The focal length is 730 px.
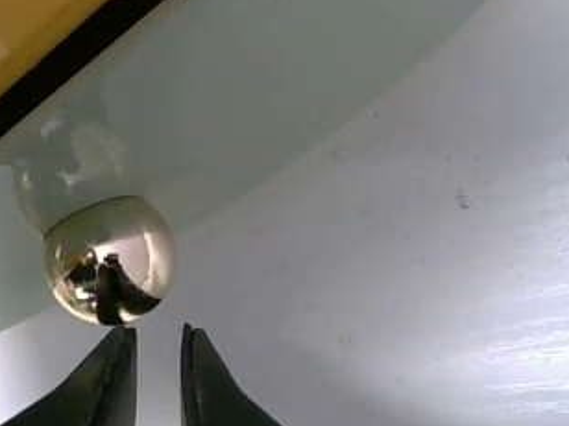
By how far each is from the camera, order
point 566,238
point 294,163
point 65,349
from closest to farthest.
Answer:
point 566,238
point 294,163
point 65,349

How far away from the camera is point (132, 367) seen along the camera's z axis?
13.7cm

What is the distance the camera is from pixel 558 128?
0.489 ft

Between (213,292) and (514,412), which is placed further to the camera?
(213,292)

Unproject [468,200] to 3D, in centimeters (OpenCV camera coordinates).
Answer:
(3.7, -0.2, 15.5)

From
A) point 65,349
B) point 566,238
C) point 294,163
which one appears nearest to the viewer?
point 566,238

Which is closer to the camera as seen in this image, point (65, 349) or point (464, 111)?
point (464, 111)

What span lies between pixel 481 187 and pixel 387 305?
32 mm

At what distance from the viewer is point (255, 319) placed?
0.574ft

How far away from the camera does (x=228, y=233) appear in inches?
7.01

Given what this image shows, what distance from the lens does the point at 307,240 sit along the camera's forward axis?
0.170 m

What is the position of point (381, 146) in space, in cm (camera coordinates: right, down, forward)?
(2.1, -1.4, 16.3)

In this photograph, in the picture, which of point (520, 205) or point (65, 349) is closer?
point (520, 205)

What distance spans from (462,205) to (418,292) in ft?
0.067

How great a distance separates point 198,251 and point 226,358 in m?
0.028

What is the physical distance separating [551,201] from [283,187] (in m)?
0.057

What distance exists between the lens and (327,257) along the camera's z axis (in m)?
0.168

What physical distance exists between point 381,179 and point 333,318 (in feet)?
0.108

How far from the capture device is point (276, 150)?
6.66 inches

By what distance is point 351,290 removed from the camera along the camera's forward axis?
0.542 feet

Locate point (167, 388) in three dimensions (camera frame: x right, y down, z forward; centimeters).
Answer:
(-3.1, 4.6, 18.6)

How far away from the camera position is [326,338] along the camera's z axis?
6.61 inches

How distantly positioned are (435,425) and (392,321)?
24mm
